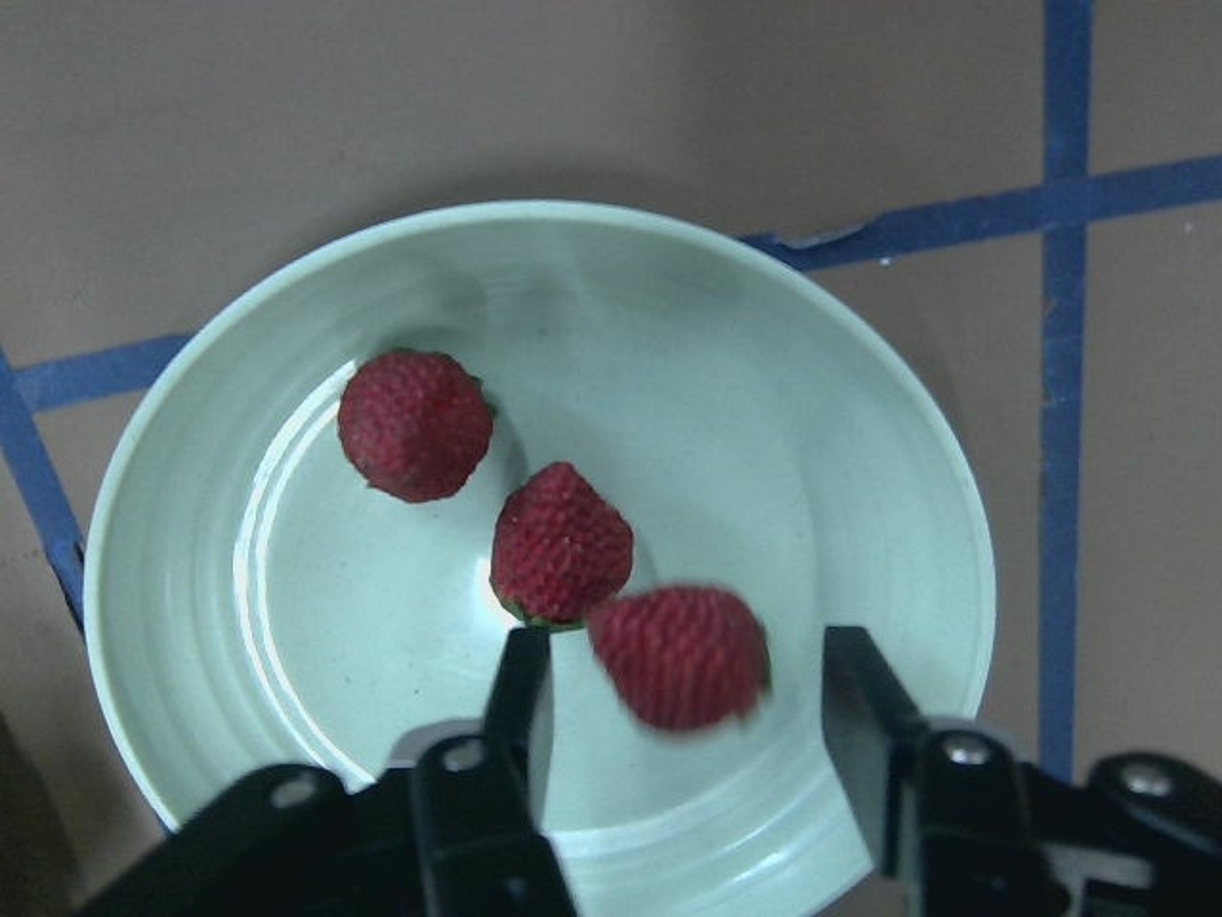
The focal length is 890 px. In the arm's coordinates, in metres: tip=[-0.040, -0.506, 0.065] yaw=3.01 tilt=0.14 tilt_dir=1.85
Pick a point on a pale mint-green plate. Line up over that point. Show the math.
Pale mint-green plate: at (285, 459)
Spot straight below the gripper: (676, 594)
Error right in the image ≈ -0.083 m
Error up in the image ≈ 0.026 m
Image right, in the arm's axes = (cos(yaw), sin(yaw)) = (cos(3.01), sin(3.01)) = (-0.991, 0.131)
Image up, in the arm's axes = (-sin(yaw), cos(yaw)) = (-0.131, -0.991)
Move = error right · image right + error up · image up = -0.083 · (-0.991, 0.131) + 0.026 · (-0.131, -0.991) = (0.079, -0.037) m
Goal = tip + move = (-0.040, -0.506) + (0.079, -0.037) = (0.039, -0.543) m
Length of the move = √(0.079² + (-0.037)²) = 0.087 m
Lined up before the move (within 0.02 m)? 0.087 ≥ 0.02, so no
